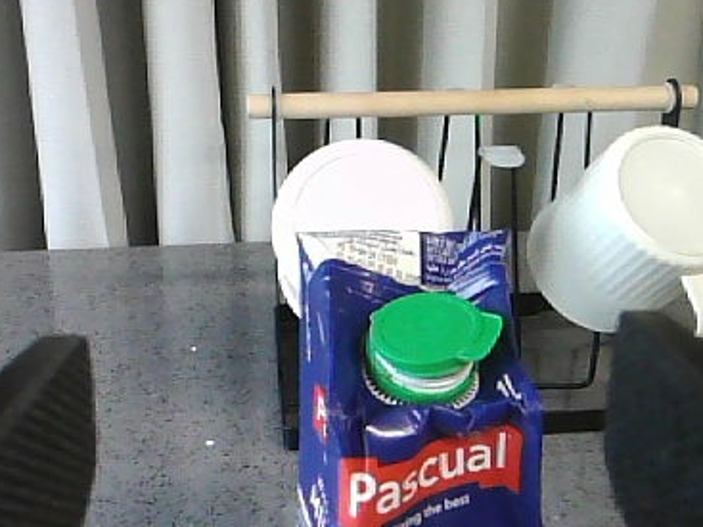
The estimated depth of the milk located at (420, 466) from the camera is 246 mm.
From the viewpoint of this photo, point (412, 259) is 280 mm away.
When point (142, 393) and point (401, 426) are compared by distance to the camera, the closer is point (401, 426).
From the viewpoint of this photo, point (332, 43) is 653 mm away.
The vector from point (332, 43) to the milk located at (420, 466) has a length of 458 mm.
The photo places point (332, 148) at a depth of 449 mm.
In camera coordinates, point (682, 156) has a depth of 450 mm.
